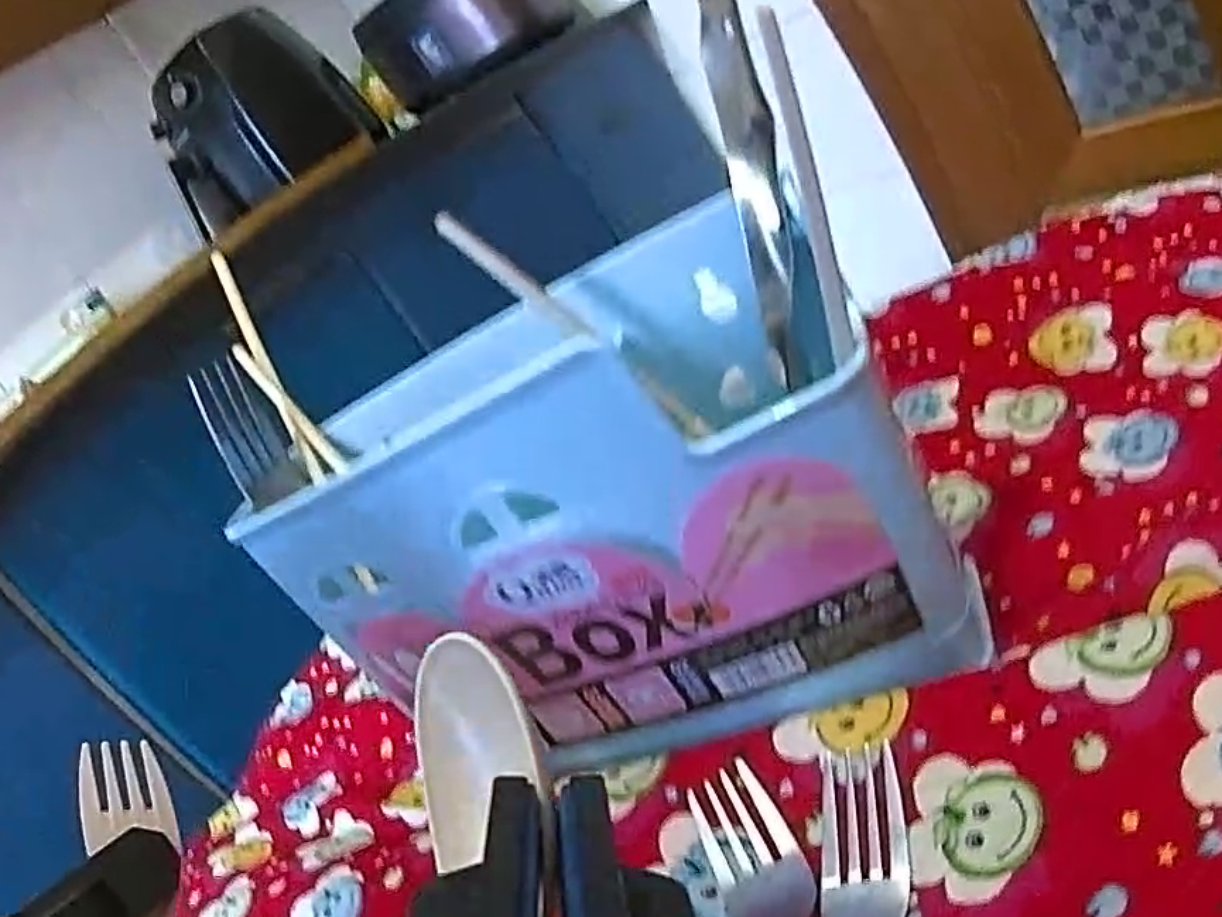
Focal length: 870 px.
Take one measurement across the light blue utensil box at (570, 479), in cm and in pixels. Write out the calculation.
True span ≈ 14.2 cm
Opposite edges: (487, 322), (708, 738)
Span in pixels = sqrt((708 - 487)^2 + (738 - 322)^2) = 471 px
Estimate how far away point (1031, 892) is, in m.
0.16
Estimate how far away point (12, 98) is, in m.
0.99
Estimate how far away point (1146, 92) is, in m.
0.86
